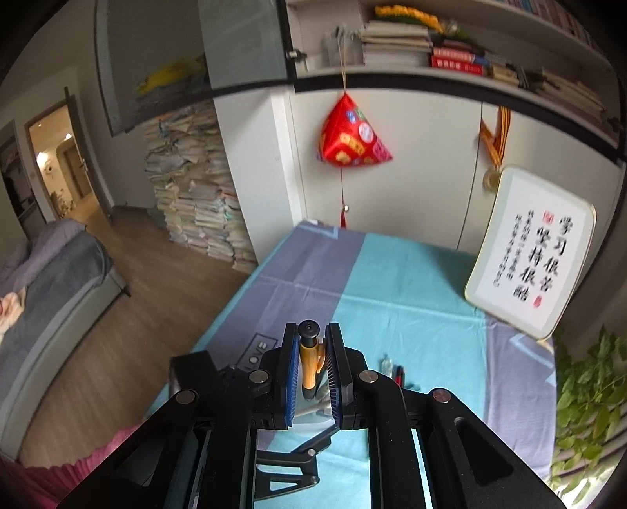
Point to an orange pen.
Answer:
[310, 366]

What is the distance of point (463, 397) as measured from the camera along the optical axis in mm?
238

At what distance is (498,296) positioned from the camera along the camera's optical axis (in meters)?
0.307

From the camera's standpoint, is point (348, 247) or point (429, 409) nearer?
point (429, 409)

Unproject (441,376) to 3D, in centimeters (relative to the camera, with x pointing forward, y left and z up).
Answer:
(27.0, -17.6, -14.8)

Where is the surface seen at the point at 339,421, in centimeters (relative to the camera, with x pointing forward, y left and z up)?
(7.0, -1.0, -5.2)

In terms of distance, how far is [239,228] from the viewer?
1.112 metres

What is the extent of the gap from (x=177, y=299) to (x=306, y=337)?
1.282 meters

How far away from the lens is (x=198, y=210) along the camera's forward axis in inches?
46.95

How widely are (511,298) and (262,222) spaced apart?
2.661ft

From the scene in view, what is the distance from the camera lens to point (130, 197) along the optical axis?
2266 mm

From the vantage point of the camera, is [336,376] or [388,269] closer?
[336,376]

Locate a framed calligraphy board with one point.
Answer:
(533, 266)

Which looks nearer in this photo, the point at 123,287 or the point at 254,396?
the point at 254,396

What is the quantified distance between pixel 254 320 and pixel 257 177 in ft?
1.777

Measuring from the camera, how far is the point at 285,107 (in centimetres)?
59.2

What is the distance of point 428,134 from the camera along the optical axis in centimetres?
48.3

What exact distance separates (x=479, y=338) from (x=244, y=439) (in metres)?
0.376

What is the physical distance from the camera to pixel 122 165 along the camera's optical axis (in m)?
1.935
